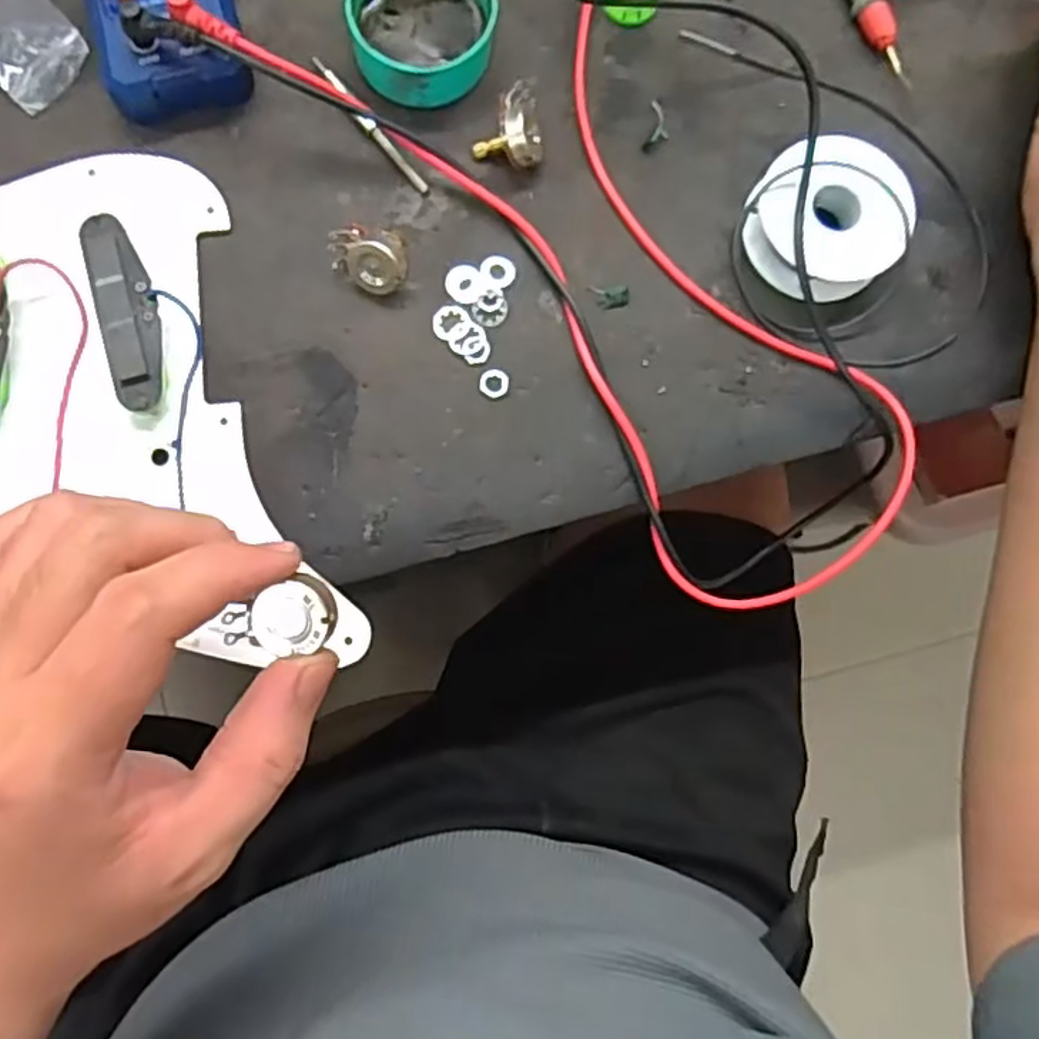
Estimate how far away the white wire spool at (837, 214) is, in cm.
34.0
